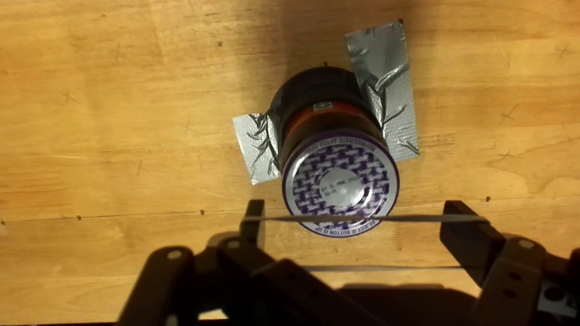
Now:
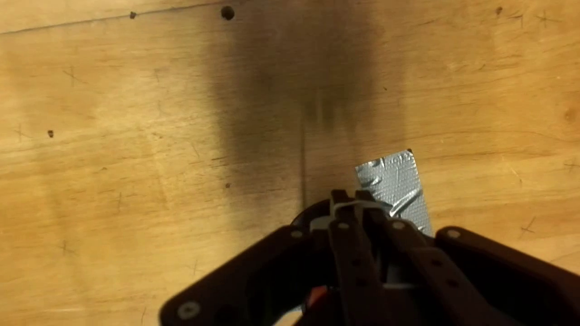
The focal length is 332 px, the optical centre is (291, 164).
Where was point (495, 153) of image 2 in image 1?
[487, 31]
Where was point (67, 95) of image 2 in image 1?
out of view
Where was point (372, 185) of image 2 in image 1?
[360, 56]
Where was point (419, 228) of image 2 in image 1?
[401, 106]
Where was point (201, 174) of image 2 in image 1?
[195, 30]
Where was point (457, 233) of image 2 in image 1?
on the gripper
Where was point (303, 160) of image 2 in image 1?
[295, 23]
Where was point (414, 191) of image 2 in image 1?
[401, 65]
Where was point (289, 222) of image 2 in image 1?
[276, 90]
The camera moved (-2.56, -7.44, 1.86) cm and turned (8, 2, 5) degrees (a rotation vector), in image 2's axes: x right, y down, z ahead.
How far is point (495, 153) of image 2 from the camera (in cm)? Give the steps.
Match in image 1: (487, 31)
Lens distortion: small
With the camera's turn undone = (487, 31) rotated by (-8, -2, -5) degrees = (454, 69)
Disparity in y = 69 - 153 = -84 px
Pixels from centre = 69 - 164 = -95 px
Depth = (focal length · move down - pixels from centre · move ahead) / disparity = (332 · (-7.44) - (-95) · 1.86) / (-84) = (-2470.08 - (-176.7)) / (-84) = -2293.38 / (-84) = 27.3 cm
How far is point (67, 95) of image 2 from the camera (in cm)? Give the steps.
Match in image 1: out of view, so can't triangulate
Depth ≈ 25.4 cm
